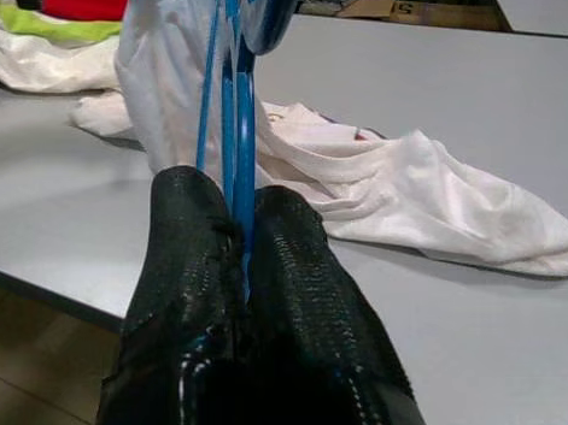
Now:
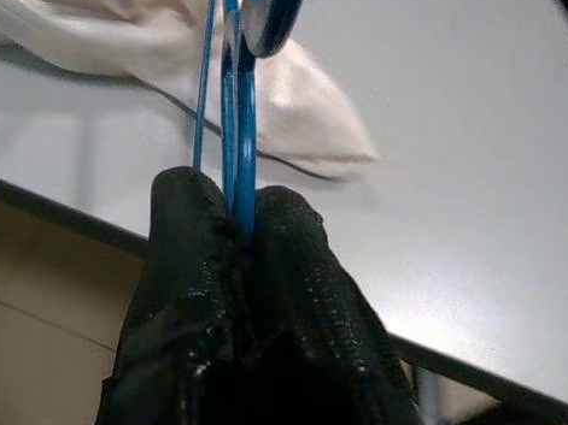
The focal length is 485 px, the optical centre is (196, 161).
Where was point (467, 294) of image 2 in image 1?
out of view
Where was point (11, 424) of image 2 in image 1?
out of view
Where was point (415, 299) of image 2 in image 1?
out of view
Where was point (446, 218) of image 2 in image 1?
out of view
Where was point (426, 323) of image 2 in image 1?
out of view
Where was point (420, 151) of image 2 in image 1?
out of view
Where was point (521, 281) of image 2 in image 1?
out of view
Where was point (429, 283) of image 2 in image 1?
out of view
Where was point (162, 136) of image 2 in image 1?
hidden
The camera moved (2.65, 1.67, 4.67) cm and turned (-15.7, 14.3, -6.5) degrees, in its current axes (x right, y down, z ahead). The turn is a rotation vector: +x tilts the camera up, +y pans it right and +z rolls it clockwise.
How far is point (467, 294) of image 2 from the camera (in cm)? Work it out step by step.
Match in image 1: out of view, so can't triangulate
Depth ≈ 24.2 cm
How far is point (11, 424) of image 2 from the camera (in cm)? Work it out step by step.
Match in image 1: out of view, so can't triangulate
Depth ≈ 79.4 cm
